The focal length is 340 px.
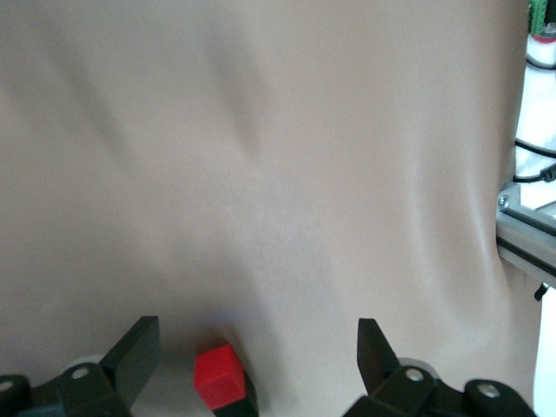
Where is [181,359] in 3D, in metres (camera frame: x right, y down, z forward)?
(-0.094, 0.139, 0.316)

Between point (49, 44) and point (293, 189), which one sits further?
point (293, 189)

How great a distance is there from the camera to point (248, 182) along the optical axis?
0.266 m

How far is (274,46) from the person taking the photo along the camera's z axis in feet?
0.745

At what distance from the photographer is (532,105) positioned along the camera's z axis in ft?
0.986

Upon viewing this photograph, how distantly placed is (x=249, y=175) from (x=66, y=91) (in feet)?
0.432

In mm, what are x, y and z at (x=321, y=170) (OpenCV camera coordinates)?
(32, -33, 268)

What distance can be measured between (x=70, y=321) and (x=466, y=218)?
0.360 meters

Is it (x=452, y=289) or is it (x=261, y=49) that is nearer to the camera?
(x=261, y=49)

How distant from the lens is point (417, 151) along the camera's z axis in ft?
0.913

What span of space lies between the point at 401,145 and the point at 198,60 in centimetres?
16.8

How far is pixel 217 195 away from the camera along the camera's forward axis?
265 millimetres

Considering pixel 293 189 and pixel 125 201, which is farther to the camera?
pixel 293 189

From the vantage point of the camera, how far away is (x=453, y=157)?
29.0cm

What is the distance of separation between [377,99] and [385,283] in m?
0.177

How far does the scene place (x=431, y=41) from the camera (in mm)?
246

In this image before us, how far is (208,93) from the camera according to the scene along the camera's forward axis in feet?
0.750
